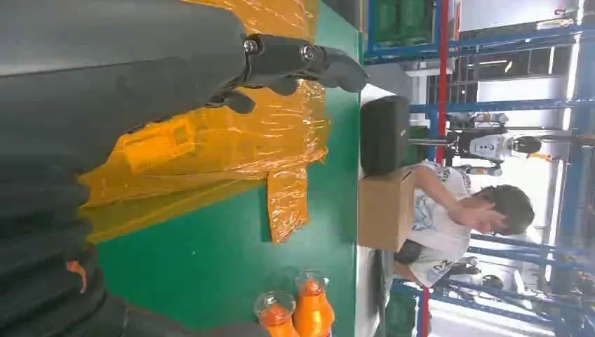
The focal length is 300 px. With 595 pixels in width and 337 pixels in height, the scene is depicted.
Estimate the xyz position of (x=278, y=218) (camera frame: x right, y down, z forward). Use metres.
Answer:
(-0.039, 0.081, 0.506)

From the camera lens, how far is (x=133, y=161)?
27.4 centimetres

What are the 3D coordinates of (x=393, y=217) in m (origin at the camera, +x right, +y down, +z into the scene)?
(0.272, 0.138, 0.889)

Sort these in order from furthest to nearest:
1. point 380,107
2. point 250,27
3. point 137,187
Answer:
point 380,107 → point 250,27 → point 137,187

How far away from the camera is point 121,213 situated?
0.916 feet

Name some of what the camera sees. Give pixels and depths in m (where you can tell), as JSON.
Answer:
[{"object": "person", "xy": [450, 217]}, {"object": "sheet", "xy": [231, 140], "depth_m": 0.395}]

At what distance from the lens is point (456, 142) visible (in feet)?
10.829

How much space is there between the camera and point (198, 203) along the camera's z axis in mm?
359

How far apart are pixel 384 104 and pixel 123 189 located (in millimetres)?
754

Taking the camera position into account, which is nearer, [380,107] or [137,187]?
[137,187]

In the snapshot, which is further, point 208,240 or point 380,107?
point 380,107

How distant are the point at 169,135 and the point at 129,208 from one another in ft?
0.266

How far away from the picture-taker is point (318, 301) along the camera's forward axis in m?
0.554

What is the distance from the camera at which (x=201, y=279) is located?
374mm

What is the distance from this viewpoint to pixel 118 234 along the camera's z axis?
278mm

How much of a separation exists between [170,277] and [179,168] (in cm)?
12.3

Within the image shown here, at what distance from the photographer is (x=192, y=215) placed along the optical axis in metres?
0.354

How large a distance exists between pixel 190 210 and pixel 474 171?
3.780m
